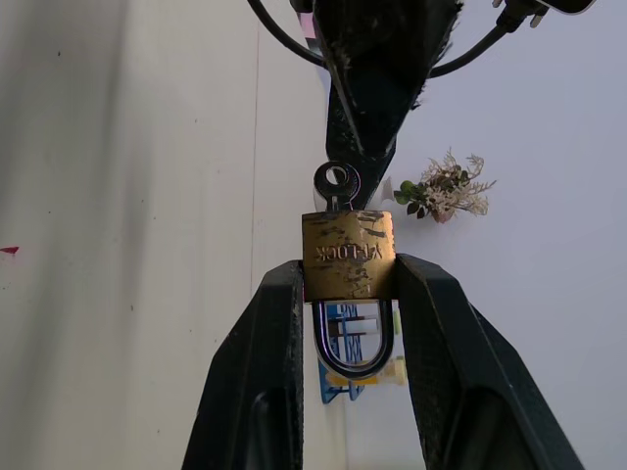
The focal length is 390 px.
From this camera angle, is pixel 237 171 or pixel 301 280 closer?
pixel 301 280

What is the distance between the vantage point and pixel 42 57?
16.8 cm

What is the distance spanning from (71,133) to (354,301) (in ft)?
0.536

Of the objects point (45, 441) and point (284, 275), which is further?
point (45, 441)

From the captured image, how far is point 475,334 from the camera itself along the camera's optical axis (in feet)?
0.217

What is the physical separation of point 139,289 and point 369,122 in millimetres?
162

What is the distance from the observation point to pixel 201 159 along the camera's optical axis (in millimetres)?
295

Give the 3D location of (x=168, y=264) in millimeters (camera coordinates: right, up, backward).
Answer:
(-86, -19, -238)

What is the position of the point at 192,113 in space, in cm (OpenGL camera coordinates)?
(-8.8, 9.2, -29.2)

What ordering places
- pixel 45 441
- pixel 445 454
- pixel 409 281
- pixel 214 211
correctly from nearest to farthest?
pixel 445 454, pixel 409 281, pixel 45 441, pixel 214 211

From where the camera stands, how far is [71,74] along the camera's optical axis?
18.4 cm

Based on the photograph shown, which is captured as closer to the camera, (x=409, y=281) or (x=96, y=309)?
(x=409, y=281)

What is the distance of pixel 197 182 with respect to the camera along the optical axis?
0.936 ft

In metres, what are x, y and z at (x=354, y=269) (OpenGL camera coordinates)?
(0.011, -0.009, -0.097)

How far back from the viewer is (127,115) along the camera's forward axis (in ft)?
0.728

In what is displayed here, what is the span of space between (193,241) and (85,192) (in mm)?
92

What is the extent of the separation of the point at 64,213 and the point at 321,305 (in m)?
0.135

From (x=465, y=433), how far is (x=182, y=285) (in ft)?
0.703

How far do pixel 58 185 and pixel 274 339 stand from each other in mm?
151

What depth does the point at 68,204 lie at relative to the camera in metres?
0.172

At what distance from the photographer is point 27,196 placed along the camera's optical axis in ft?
0.506

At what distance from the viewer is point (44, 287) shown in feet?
0.510

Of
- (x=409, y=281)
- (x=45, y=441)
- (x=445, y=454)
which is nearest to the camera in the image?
(x=445, y=454)
